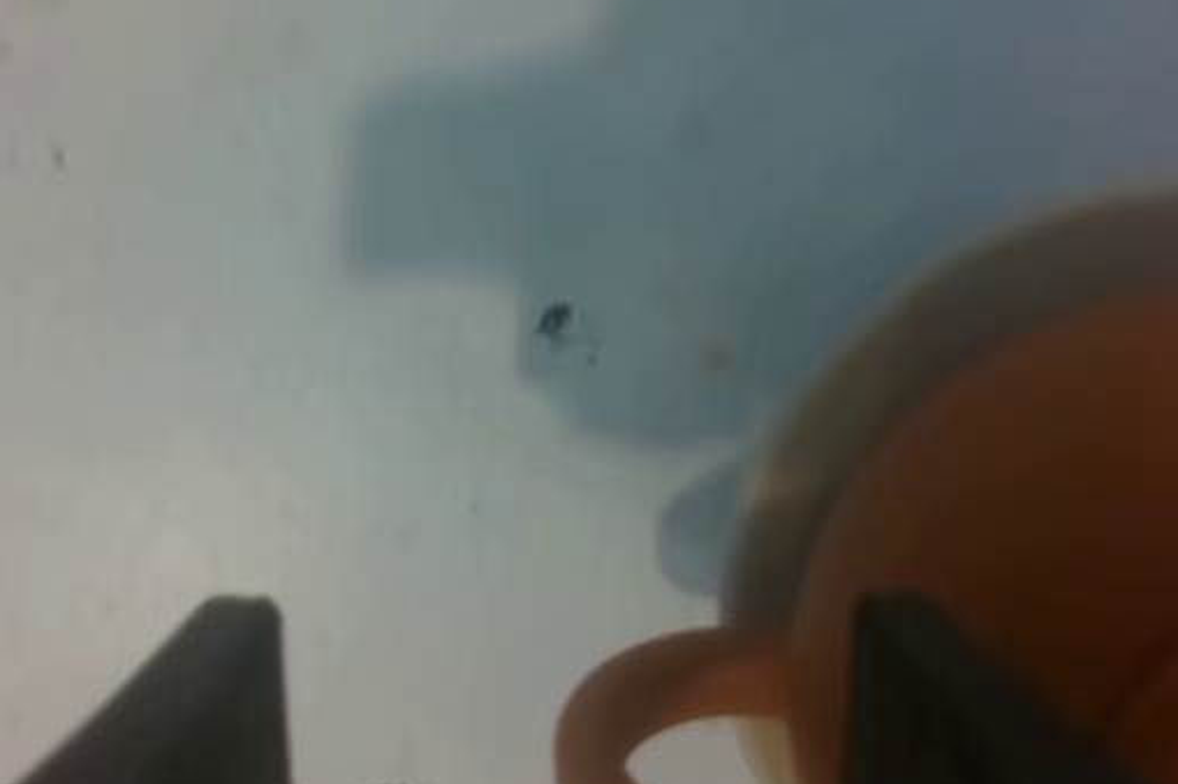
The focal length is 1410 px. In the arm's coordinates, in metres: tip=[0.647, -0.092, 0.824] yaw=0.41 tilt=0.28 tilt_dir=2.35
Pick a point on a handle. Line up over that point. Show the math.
Handle: pixel (665, 683)
Where the gripper would land: (571, 465)
Gap right in the image ~ 0.013 m
Gap up in the image ~ -0.026 m
Image right, in the arm's axes = (cos(yaw), sin(yaw)) = (cos(0.41), sin(0.41)) = (0.917, 0.399)
Image up, in the arm's axes = (-sin(yaw), cos(yaw)) = (-0.399, 0.917)
Move = gap right * image right + gap up * image up = 0.013 * (0.917, 0.399) + (-0.026) * (-0.399, 0.917) = (0.022, -0.019) m
Target = tip + move = (0.647, -0.092) + (0.022, -0.019) = (0.669, -0.111) m
Distance to move = sqrt(0.022**2 + (-0.019)**2) = 0.029 m
Lined up before moving (within 0.02 m)? 0.029 >= 0.02, so no
